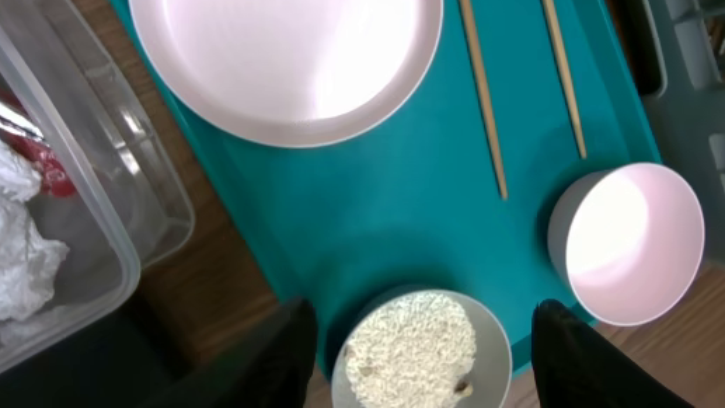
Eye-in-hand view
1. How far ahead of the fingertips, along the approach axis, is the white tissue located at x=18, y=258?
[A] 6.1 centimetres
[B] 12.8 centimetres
B
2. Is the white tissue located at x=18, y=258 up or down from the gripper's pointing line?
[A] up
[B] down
B
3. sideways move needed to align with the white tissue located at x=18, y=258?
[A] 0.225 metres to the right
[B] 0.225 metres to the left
B
